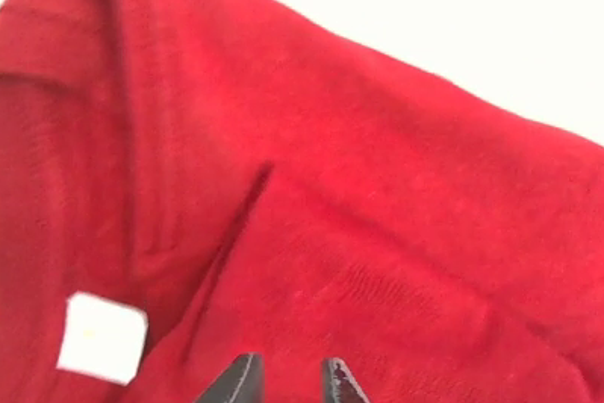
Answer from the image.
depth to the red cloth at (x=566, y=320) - 0.27 meters
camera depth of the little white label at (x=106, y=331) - 0.20 meters
